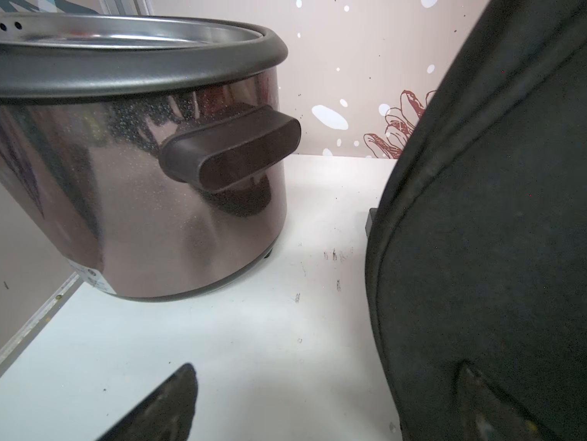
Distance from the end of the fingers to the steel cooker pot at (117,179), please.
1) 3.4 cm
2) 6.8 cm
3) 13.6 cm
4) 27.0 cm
3
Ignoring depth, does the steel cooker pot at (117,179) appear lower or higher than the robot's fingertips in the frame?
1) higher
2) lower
1
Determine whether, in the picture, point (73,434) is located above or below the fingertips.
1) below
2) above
1
